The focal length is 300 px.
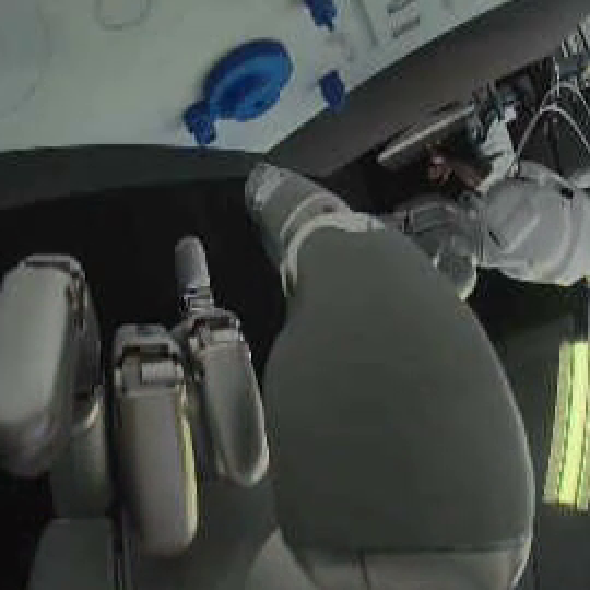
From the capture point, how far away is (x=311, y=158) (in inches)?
19.54

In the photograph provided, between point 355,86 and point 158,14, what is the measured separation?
9.05 inches

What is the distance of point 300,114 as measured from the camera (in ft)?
0.942

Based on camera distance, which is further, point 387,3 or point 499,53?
point 499,53

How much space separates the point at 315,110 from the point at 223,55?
0.165 metres

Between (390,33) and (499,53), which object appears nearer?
(390,33)

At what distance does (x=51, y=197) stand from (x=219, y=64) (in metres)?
0.157

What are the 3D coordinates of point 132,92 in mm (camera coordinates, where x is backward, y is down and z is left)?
(-134, -92, 89)

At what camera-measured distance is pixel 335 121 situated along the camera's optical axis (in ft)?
1.201

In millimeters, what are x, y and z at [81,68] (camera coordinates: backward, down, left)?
(-96, -83, 95)

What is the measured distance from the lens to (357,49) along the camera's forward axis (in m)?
0.205

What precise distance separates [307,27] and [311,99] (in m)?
0.111

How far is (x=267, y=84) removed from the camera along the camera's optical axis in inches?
6.68

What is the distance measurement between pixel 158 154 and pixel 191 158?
50 mm

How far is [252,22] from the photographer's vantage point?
133 mm

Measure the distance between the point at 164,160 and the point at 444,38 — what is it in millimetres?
296

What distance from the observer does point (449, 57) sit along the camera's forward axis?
0.289 m

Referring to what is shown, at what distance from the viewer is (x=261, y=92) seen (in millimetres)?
173

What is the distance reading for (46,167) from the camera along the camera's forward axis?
0.146 m

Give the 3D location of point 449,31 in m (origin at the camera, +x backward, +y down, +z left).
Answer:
(-0.223, -0.204, -0.154)
